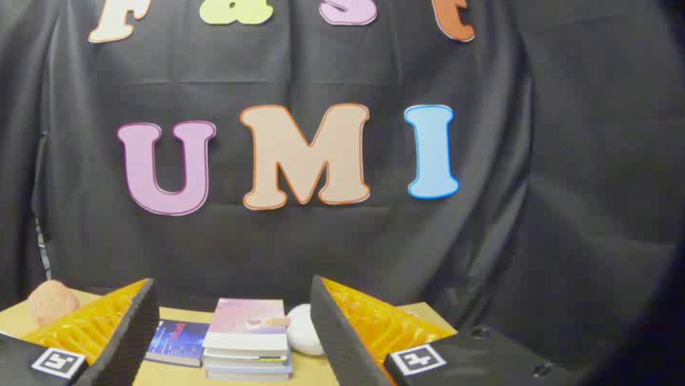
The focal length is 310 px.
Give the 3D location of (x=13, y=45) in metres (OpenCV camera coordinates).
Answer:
(-1.018, -0.542, 0.478)

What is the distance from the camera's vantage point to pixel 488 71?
95.2cm

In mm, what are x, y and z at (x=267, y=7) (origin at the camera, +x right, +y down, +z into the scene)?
(-192, -666, 811)

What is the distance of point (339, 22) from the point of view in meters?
0.856

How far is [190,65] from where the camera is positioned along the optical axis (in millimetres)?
784

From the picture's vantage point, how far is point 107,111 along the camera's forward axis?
744 millimetres

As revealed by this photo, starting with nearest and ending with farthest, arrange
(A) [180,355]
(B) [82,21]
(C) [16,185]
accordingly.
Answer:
(A) [180,355]
(C) [16,185]
(B) [82,21]

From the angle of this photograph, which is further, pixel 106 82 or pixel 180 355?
pixel 106 82

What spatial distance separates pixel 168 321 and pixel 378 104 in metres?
0.868

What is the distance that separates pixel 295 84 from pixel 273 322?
28.12 inches

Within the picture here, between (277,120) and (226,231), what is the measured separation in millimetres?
390

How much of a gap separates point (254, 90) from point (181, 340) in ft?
2.509

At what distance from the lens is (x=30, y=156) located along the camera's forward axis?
65.6 cm

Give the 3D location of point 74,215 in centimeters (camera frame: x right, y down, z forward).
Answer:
(-84.1, 11.3, 74.7)

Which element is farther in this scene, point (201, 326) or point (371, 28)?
point (371, 28)

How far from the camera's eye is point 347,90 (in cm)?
87.7

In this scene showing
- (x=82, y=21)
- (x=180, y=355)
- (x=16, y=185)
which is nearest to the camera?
(x=180, y=355)

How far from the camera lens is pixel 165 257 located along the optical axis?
824 millimetres

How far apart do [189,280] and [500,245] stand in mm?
999

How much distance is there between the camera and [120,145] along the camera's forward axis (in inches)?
30.21

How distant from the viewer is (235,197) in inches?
33.25

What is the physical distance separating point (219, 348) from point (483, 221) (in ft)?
2.788
